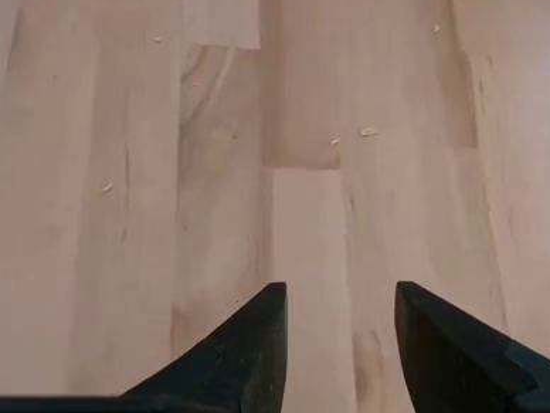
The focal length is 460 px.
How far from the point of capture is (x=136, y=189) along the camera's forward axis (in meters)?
0.25

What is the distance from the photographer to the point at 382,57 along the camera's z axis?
0.30m

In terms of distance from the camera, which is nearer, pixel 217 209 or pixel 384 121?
pixel 217 209

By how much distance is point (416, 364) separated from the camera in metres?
0.09

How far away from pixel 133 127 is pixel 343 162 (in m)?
0.12

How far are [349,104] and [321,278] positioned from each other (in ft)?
0.36

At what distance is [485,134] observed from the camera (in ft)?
0.95

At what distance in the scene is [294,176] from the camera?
0.26 meters

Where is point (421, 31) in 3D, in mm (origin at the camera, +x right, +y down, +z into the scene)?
(100, -119, 311)

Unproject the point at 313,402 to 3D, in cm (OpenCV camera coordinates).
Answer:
(1.9, 9.7, 22.3)

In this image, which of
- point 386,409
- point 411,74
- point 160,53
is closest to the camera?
point 386,409

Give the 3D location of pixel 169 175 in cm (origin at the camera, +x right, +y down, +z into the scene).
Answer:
(-5.6, -1.7, 25.2)

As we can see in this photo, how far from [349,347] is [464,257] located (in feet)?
0.29

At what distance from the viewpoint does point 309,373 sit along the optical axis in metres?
0.23

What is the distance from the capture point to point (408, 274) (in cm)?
25.2

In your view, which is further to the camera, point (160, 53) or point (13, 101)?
point (160, 53)

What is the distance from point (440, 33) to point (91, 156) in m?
0.24

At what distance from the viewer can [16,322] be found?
0.713ft

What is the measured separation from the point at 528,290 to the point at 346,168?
0.13m

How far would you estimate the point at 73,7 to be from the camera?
0.913ft

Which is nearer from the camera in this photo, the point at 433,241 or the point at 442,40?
the point at 433,241

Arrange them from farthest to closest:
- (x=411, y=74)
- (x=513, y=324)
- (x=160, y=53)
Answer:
(x=411, y=74)
(x=160, y=53)
(x=513, y=324)

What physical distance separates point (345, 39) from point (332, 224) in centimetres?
12.7
